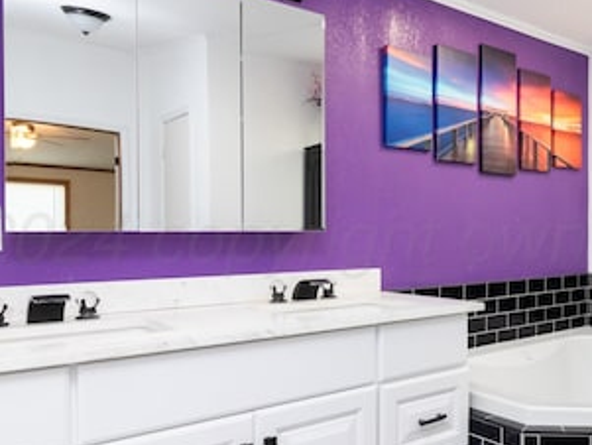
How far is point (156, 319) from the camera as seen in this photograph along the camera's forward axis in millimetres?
1893

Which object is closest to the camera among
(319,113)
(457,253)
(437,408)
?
(437,408)

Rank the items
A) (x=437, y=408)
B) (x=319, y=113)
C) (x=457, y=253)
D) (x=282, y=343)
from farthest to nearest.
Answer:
(x=457, y=253)
(x=319, y=113)
(x=437, y=408)
(x=282, y=343)

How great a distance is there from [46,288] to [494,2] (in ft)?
7.20

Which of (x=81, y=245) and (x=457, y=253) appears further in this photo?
(x=457, y=253)

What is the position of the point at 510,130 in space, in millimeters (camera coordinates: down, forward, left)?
(-461, 2944, -1074)

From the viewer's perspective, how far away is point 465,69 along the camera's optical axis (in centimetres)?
277

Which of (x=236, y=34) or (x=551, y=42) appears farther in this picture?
(x=551, y=42)

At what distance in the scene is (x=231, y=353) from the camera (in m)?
1.62

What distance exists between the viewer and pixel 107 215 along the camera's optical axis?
1.96m

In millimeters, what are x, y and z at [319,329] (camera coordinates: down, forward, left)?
(298, 1716, -73)

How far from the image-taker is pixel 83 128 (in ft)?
6.36

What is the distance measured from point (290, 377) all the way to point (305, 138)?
0.95m

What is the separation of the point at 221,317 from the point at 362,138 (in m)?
1.03

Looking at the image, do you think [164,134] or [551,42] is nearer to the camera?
[164,134]

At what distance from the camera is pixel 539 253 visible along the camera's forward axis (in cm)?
310

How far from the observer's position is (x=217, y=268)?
2.19 m

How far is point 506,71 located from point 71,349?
7.73 feet

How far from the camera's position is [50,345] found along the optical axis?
1475 millimetres

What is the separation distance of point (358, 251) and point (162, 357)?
113 centimetres

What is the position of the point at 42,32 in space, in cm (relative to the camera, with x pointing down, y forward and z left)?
(-52, 188, 67)

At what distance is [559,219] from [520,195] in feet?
1.20

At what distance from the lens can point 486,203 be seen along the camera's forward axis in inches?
114
